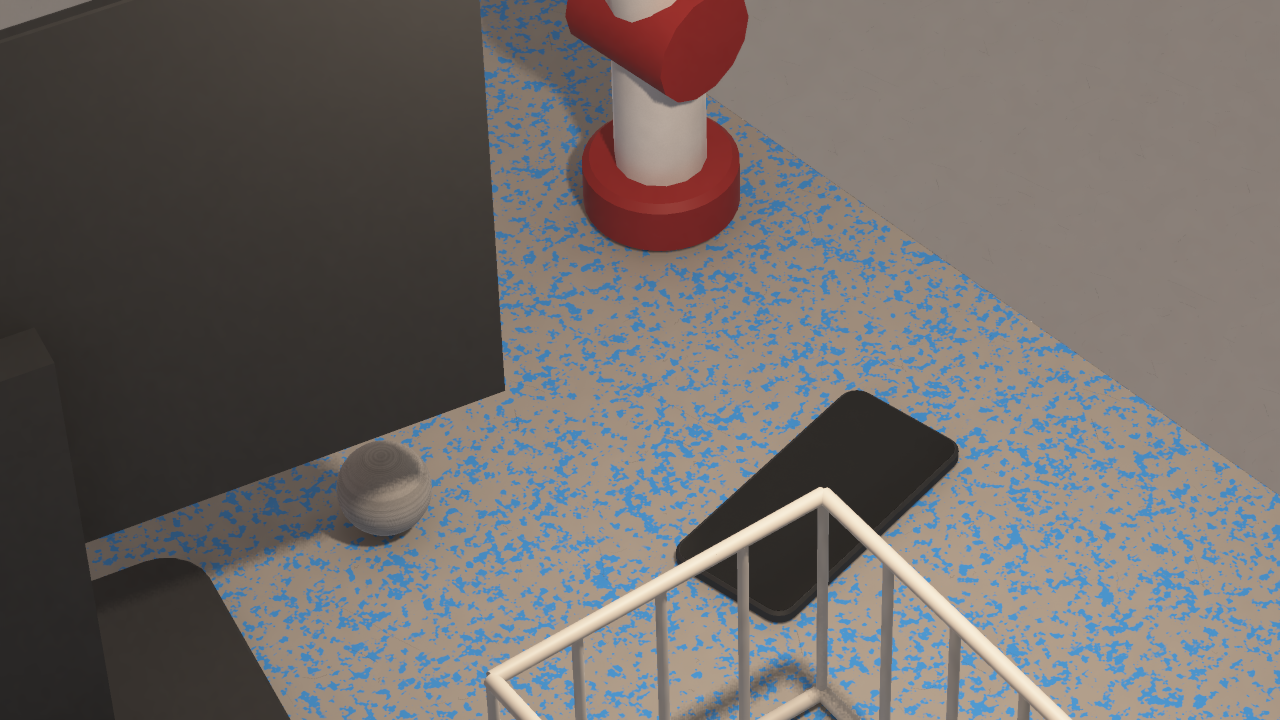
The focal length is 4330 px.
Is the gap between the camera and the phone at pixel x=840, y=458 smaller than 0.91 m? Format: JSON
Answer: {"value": false}
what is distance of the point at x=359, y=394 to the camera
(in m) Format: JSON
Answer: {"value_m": 2.04}
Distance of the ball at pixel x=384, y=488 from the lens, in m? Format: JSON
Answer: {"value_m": 2.17}
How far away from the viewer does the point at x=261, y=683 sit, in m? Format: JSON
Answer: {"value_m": 2.12}
